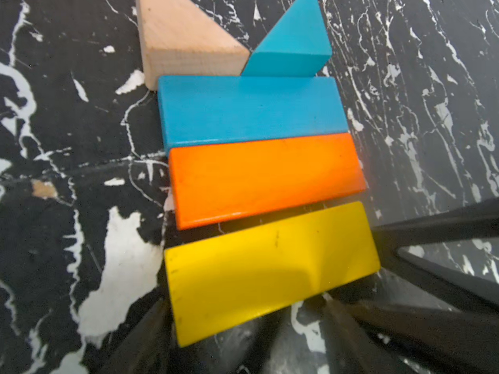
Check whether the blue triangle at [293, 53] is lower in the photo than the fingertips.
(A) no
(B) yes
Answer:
(A) no
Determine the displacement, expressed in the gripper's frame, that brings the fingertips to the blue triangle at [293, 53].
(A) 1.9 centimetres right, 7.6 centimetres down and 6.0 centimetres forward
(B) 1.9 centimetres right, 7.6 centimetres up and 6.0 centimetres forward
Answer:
(B) 1.9 centimetres right, 7.6 centimetres up and 6.0 centimetres forward
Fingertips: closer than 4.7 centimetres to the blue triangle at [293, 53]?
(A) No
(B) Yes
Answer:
(A) No
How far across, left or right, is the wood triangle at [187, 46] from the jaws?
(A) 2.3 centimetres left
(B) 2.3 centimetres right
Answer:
(A) 2.3 centimetres left
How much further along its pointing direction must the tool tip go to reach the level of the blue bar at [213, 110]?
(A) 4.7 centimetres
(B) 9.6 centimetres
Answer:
(A) 4.7 centimetres
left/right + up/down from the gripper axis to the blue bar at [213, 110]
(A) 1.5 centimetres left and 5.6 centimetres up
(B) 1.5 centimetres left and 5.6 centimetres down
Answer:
(A) 1.5 centimetres left and 5.6 centimetres up
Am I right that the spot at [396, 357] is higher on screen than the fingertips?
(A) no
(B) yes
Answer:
(A) no
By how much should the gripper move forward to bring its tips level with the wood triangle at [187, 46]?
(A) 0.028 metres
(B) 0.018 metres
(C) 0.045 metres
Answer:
(C) 0.045 metres
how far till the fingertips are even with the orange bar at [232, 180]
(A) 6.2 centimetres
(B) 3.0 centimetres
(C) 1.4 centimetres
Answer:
(B) 3.0 centimetres
